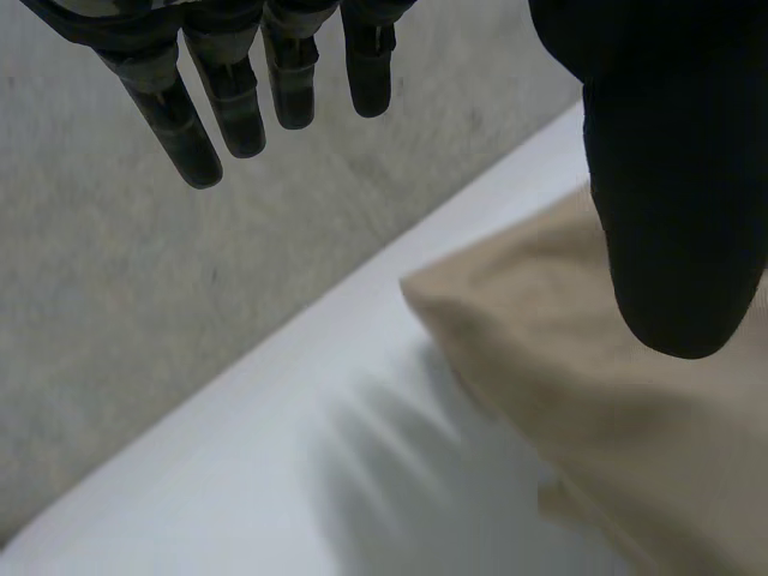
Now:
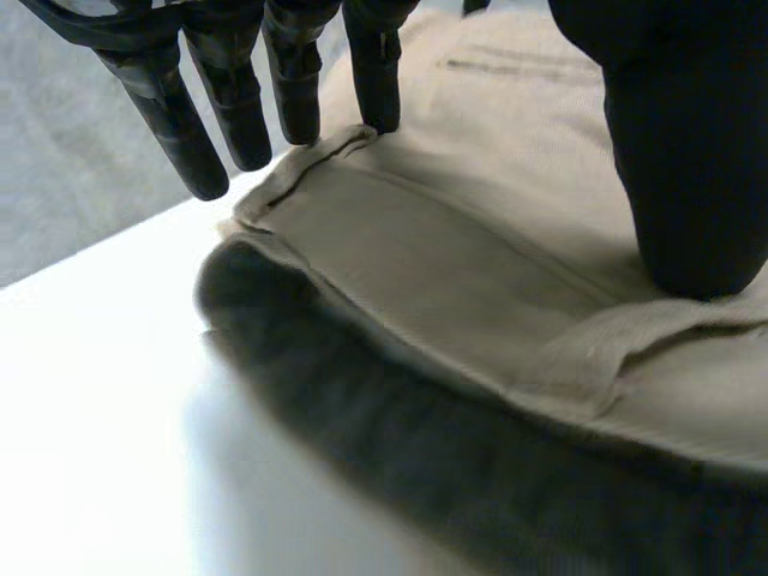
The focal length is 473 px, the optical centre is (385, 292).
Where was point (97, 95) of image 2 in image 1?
[375, 125]
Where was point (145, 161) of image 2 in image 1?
[412, 173]
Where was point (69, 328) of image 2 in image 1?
[400, 313]
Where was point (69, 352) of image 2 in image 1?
[411, 330]
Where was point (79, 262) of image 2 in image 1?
[379, 265]
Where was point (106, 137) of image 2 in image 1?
[383, 158]
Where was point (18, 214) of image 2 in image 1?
[331, 232]
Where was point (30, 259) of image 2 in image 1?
[342, 268]
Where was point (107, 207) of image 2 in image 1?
[389, 217]
